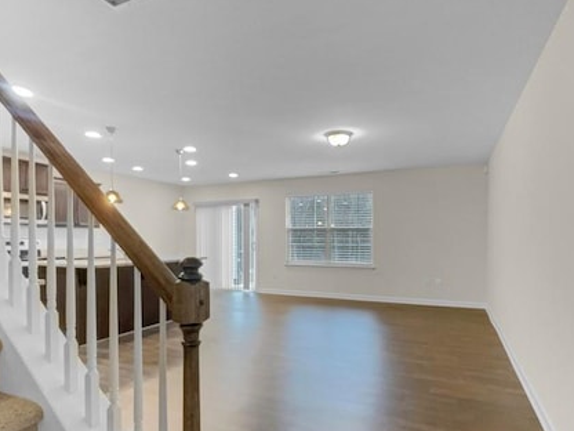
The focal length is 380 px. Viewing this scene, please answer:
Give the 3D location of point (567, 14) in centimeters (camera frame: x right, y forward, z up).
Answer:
(143, 205, 101)

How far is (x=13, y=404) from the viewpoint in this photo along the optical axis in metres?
1.23

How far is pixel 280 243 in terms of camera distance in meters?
8.04

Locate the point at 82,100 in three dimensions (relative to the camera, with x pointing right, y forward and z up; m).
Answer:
(-1.81, 3.45, 1.00)

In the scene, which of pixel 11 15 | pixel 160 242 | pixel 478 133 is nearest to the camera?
pixel 11 15

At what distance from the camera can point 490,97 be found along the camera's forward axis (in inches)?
134

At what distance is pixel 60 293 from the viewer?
130 inches

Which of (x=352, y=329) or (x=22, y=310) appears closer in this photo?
(x=22, y=310)

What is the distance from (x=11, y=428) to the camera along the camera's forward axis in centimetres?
114

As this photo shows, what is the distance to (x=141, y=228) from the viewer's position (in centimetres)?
796

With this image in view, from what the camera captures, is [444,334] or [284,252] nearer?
[444,334]

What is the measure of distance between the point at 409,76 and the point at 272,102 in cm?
118

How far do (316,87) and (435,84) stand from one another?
939mm

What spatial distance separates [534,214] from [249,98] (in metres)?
2.41

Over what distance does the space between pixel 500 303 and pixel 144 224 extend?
6.66 meters

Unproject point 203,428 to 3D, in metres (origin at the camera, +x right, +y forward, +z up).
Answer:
(-0.53, 2.31, -1.35)

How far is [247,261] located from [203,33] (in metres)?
6.42

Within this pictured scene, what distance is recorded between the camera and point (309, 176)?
7.67m

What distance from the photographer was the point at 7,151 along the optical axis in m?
5.73

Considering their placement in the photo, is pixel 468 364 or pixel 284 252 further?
pixel 284 252

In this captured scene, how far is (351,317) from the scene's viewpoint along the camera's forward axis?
18.4 ft

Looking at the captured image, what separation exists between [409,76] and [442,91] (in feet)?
1.54

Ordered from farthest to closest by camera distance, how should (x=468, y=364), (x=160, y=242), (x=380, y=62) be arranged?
(x=160, y=242), (x=468, y=364), (x=380, y=62)
